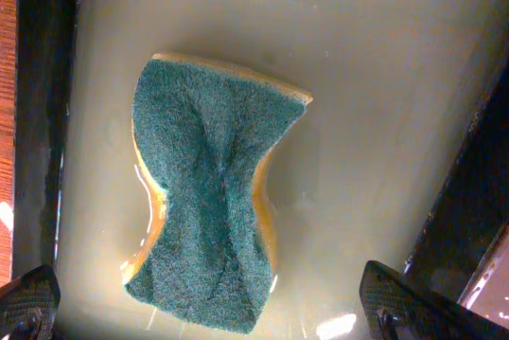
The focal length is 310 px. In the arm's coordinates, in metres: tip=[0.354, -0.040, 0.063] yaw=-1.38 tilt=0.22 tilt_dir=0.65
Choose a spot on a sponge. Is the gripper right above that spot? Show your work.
Sponge: pixel (206, 190)
Where the gripper would land: (220, 226)
Gap right in the image ~ -0.006 m
Gap up in the image ~ 0.015 m
Image right, in the arm's axes = (cos(yaw), sin(yaw)) = (cos(-1.38), sin(-1.38)) = (0.190, -0.982)
Image up, in the arm's axes = (-sin(yaw), cos(yaw)) = (0.982, 0.190)
Move = gap right * image right + gap up * image up = -0.006 * (0.190, -0.982) + 0.015 * (0.982, 0.190) = (0.014, 0.009) m
New position = tip + move = (0.354, -0.040) + (0.014, 0.009) = (0.368, -0.031) m
Length of the move = sqrt(0.014**2 + 0.009**2) = 0.017 m
Lined up (within 0.02 m)? 0.017 < 0.02, so yes
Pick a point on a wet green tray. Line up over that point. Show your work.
Wet green tray: pixel (363, 142)
Where the gripper would land: (220, 226)
Gap right in the image ~ 0.065 m
Gap up in the image ~ 0.033 m
Image right, in the arm's axes = (cos(yaw), sin(yaw)) = (cos(-1.38), sin(-1.38)) = (0.190, -0.982)
Image up, in the arm's axes = (-sin(yaw), cos(yaw)) = (0.982, 0.190)
Move = gap right * image right + gap up * image up = 0.065 * (0.190, -0.982) + 0.033 * (0.982, 0.190) = (0.045, -0.058) m
New position = tip + move = (0.354, -0.040) + (0.045, -0.058) = (0.399, -0.098) m
Length of the move = sqrt(0.045**2 + (-0.058)**2) = 0.073 m
Lined up already (within 0.02 m)? 0.073 >= 0.02, so no
